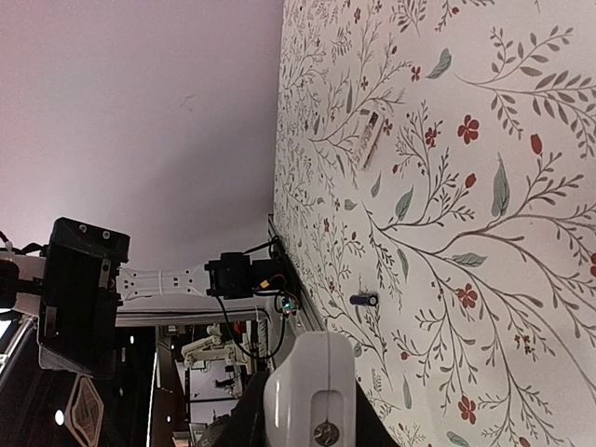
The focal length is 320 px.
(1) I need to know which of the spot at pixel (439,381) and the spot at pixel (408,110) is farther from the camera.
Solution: the spot at pixel (408,110)
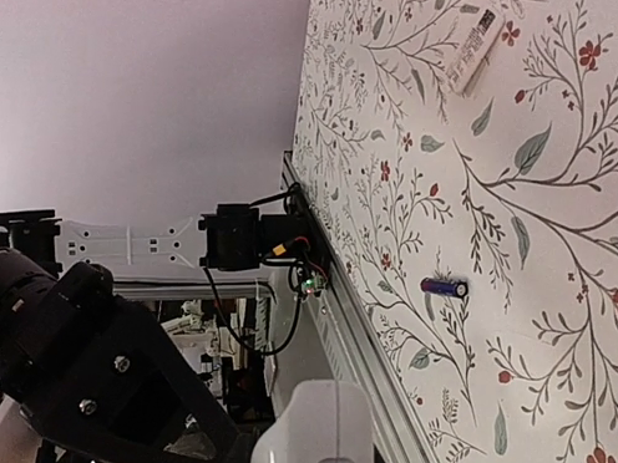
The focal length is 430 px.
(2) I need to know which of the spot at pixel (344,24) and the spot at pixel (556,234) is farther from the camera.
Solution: the spot at pixel (344,24)
